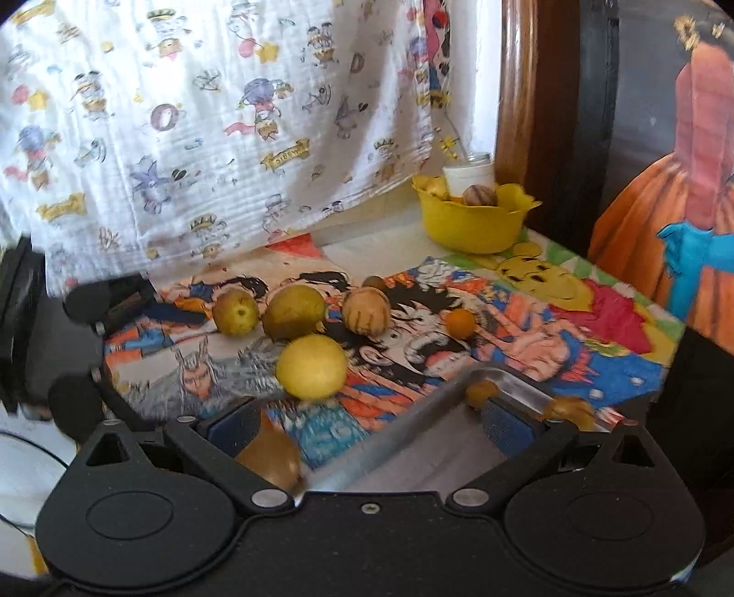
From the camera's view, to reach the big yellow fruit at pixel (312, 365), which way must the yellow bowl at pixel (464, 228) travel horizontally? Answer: left
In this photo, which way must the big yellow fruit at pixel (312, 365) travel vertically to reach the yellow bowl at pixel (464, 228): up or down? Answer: up
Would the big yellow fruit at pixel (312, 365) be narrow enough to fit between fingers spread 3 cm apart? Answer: no
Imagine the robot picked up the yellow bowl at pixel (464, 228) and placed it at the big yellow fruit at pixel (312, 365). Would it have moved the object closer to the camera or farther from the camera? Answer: closer
